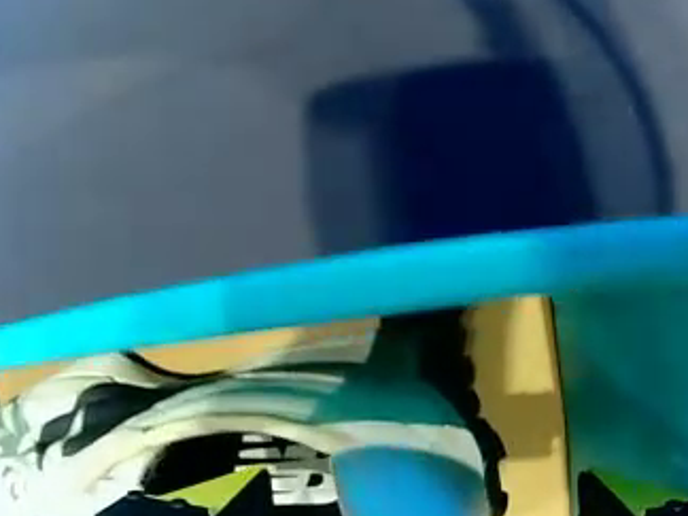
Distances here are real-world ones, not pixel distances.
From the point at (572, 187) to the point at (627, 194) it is 2.9 cm.
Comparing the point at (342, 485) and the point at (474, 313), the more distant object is the point at (474, 313).
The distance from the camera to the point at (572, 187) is 18.9 cm.
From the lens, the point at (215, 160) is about 22.3 cm away.
